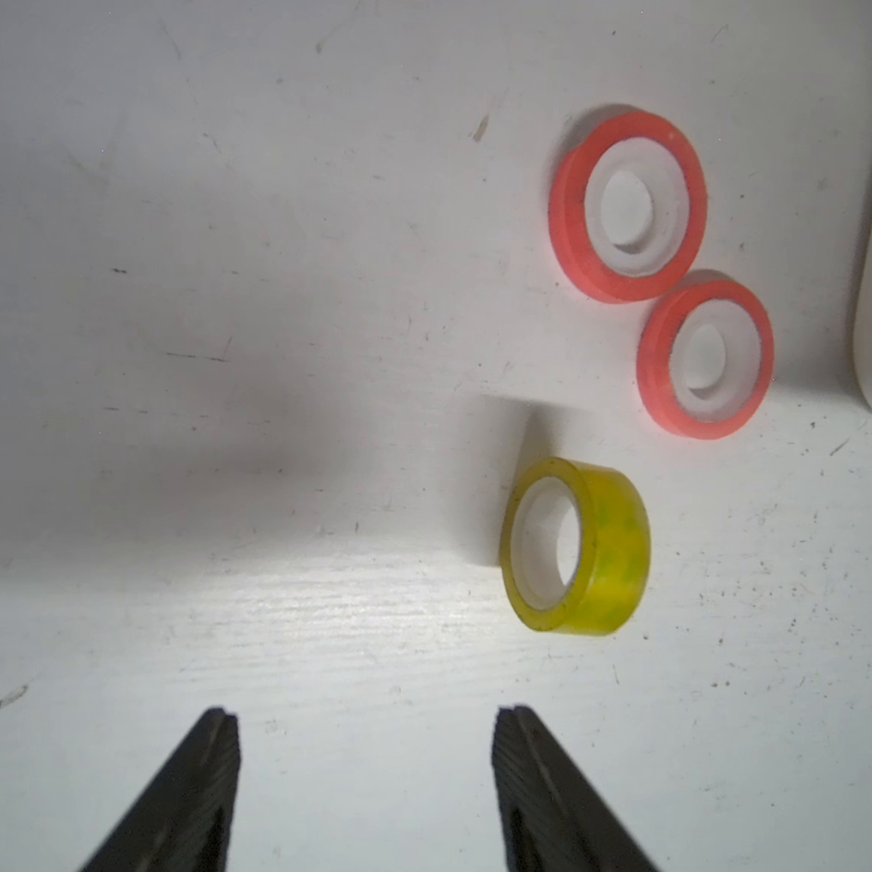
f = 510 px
State the up/down offset of the tape at [626, 198] from the gripper's pointing line in the tool frame. Round it. Answer in a sentence. Moving 8 cm up aligns it.
What forward advance puts the fingertips level with the tape at [626, 198]? Round it. Tell me briefly. Approximately 12 cm.
Side offset from my fingertips to the tape at [626, 198]? Round it. Tell me briefly. Estimate: 8 cm to the right.
